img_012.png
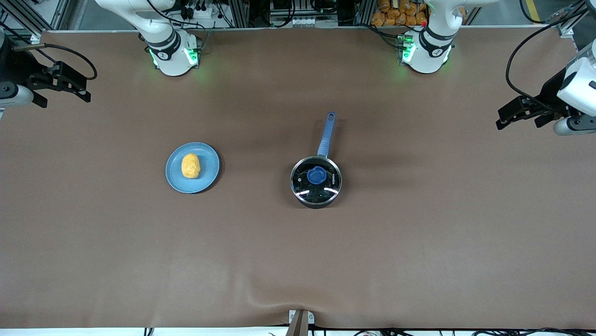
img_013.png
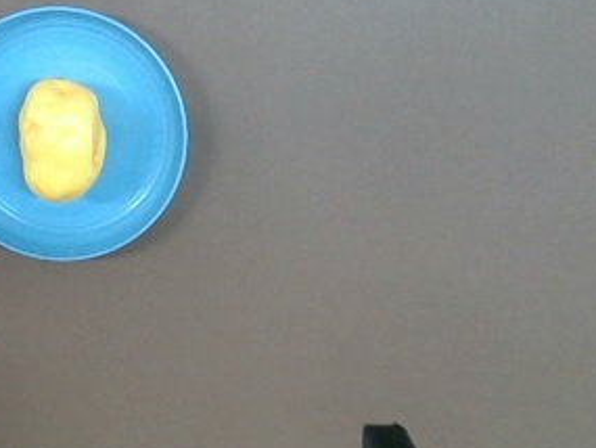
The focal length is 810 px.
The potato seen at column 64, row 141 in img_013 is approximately 6.3 cm in width.
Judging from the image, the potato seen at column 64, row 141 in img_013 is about 9.2 cm long.
